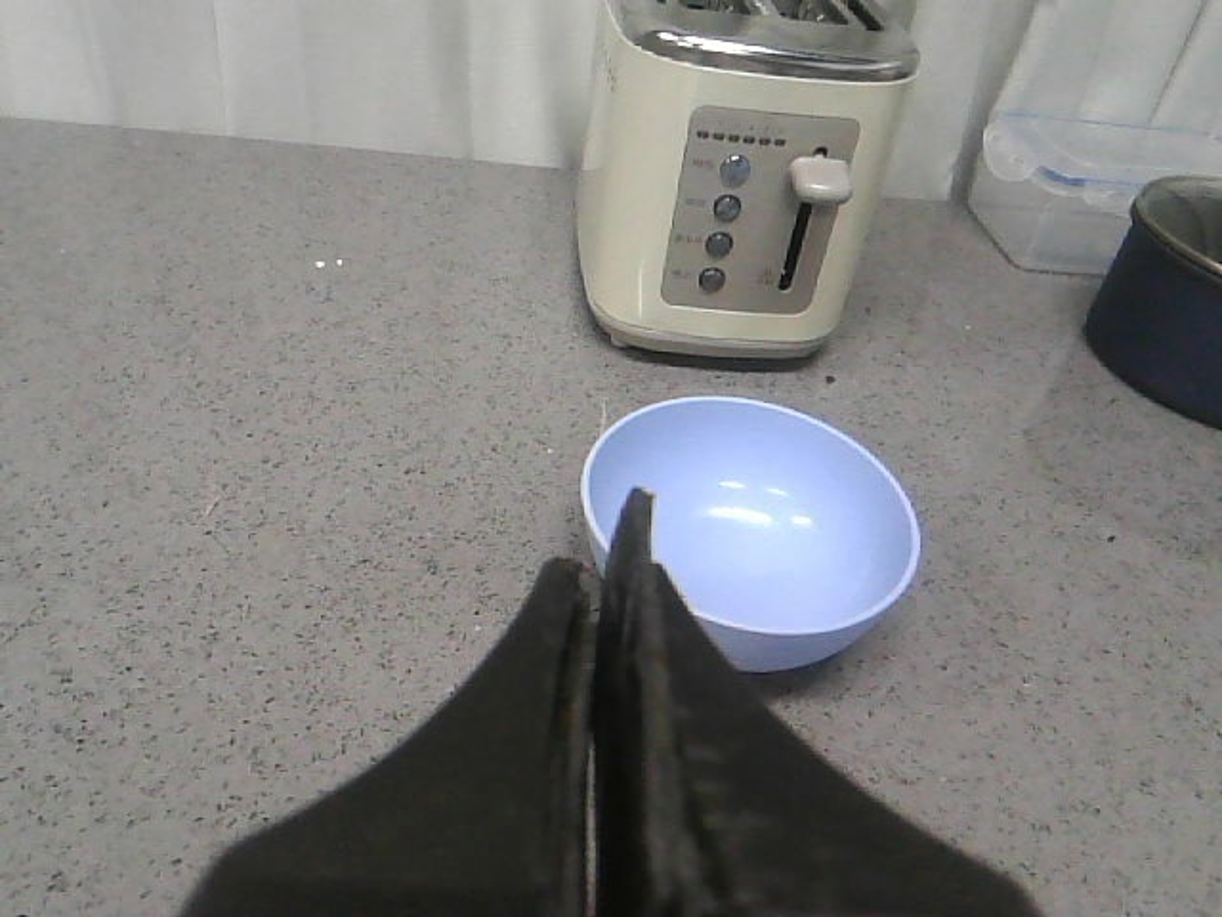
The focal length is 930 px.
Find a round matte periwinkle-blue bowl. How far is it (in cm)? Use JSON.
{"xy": [749, 530], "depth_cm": 42.7}
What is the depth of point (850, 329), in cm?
59.4
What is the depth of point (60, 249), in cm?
56.7
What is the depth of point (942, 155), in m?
0.750
